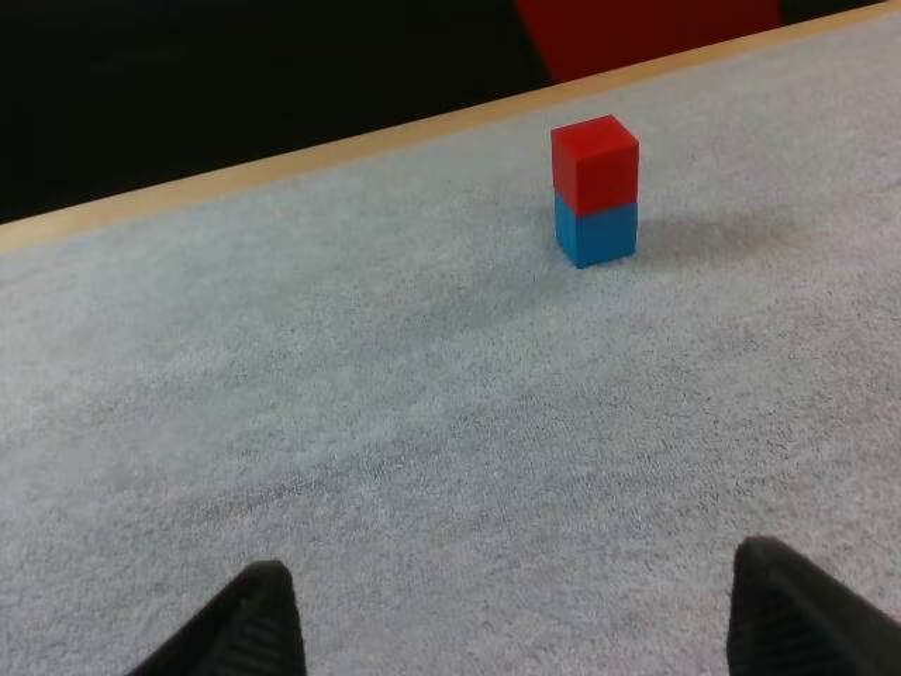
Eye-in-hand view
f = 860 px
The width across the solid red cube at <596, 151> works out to 5.5 cm.
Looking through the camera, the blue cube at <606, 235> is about 53.0 cm away.
